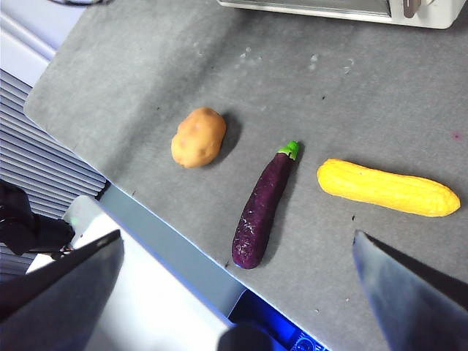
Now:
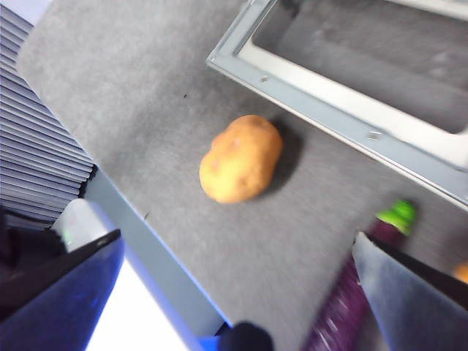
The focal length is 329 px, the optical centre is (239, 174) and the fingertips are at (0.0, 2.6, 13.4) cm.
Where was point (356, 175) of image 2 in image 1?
[268, 135]
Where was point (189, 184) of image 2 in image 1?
[163, 165]
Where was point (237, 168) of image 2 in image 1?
[198, 143]
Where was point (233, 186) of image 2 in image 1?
[196, 155]
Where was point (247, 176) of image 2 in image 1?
[205, 148]
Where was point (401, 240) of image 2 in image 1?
[292, 164]
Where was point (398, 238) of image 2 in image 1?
[290, 163]
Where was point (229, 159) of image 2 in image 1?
[192, 137]
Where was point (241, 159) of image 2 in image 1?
[200, 136]
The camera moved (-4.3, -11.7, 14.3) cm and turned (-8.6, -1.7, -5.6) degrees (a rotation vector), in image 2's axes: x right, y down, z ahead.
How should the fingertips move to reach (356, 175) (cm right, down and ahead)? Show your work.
Same point in image 1: (268, 135)
Lens distortion: small
Corrected for the turn = (268, 135) rotated by (8.6, 1.7, 5.6) degrees = (285, 87)
Disparity in y = 87 − 175 = -88 px
Pixels from centre = 87 − 174 = -87 px
Depth = (focal length × move down − pixels from centre × move ahead) ÷ disparity = (329 × (-11.7) − (-87) × 14.3) ÷ (-88) = (-3849.3 − (-1244.1)) ÷ (-88) = -2605.2 ÷ (-88) = 29.6 cm
Right of the camera = (x − centre x) × depth ÷ focal length = (356 − 239) × 29.6 ÷ 329 = 10.5 cm
Down from the camera = (y − centre y) × depth ÷ focal length = (175 − 174) × 29.6 ÷ 329 = 0.1 cm
From the fingertips = (right, down, depth) − fingertips = (10.5, 0.1, 29.6) − (0.0, 2.6, 13.4) = (10.5, -2.5, 16.2) cm
Between the fingers? no
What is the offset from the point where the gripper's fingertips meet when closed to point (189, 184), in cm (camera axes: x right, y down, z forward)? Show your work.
Same point in image 1: (163, 165)
Lens distortion: small
Corrected for the turn = (163, 165) rotated by (8.6, 1.7, 5.6) degrees = (176, 108)
Disparity in y = 108 − 184 = -76 px
Pixels from centre = 108 − 174 = -66 px
Depth = (focal length × move down − pixels from centre × move ahead) ÷ disparity = (329 × (-11.7) − (-66) × 14.3) ÷ (-76) = (-3849.3 − (-943.8)) ÷ (-76) = -2905.5 ÷ (-76) = 38.2 cm
Right of the camera = (x − centre x) × depth ÷ focal length = (189 − 239) × 38.2 ÷ 329 = -5.8 cm
Down from the camera = (y − centre y) × depth ÷ focal length = (184 − 174) × 38.2 ÷ 329 = 1.2 cm
From the fingertips = (right, down, depth) − fingertips = (-5.8, 1.2, 38.2) − (0.0, 2.6, 13.4) = (-5.8, -1.4, 24.8) cm
Between the fingers? no
